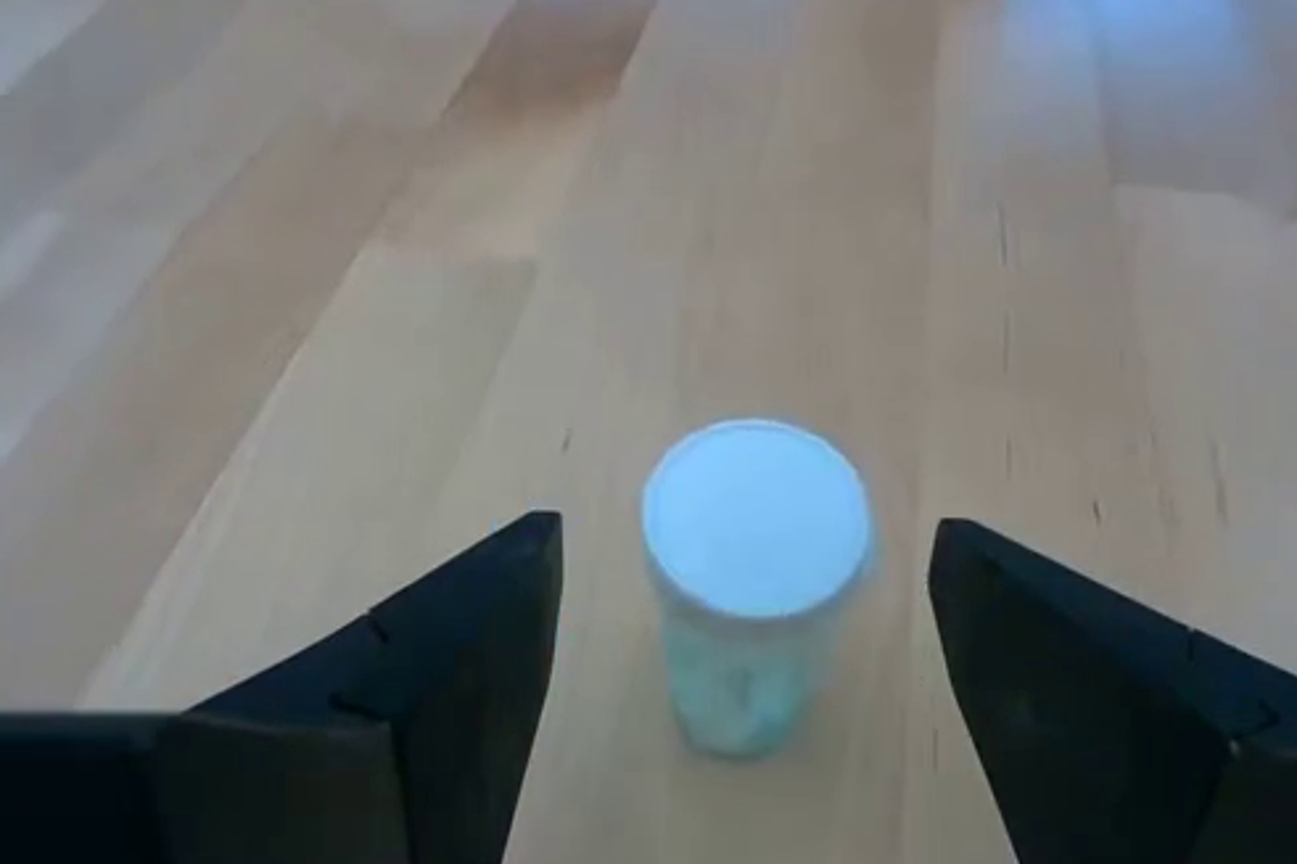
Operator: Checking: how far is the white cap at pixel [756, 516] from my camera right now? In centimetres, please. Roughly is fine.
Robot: Depth: 10 cm.
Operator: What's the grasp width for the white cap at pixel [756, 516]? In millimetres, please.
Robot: Somewhere near 26 mm.
